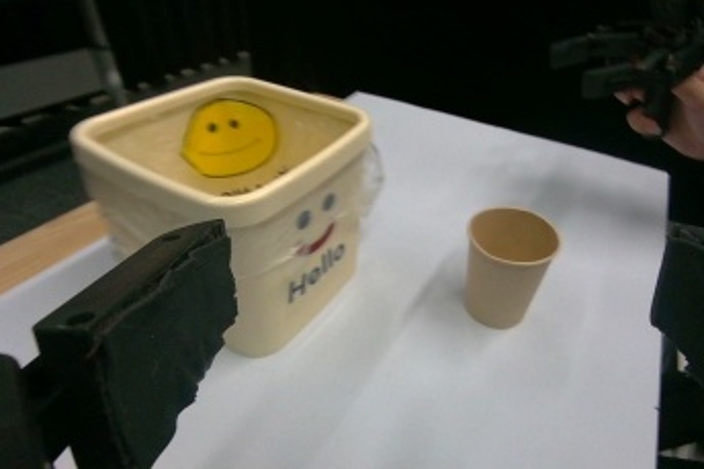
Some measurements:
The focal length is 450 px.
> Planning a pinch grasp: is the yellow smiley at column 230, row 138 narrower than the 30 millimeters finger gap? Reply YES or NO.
NO
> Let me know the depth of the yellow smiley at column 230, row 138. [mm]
400 millimeters
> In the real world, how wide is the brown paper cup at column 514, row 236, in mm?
61 millimeters
